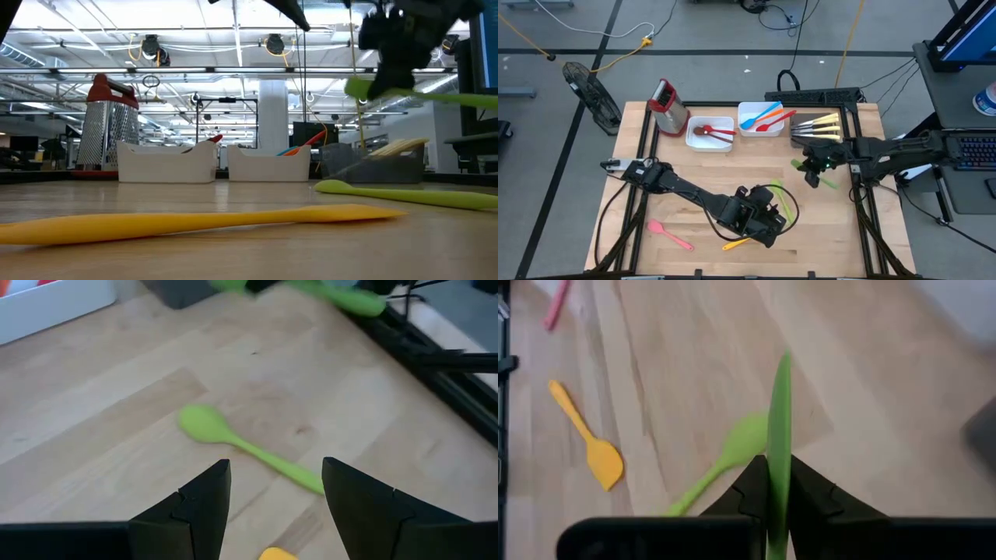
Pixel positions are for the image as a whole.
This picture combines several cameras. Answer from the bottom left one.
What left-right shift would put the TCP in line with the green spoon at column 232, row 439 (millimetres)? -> About 32 mm to the left, I think.
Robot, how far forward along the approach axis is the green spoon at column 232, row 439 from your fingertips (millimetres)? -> About 177 mm along the axis.
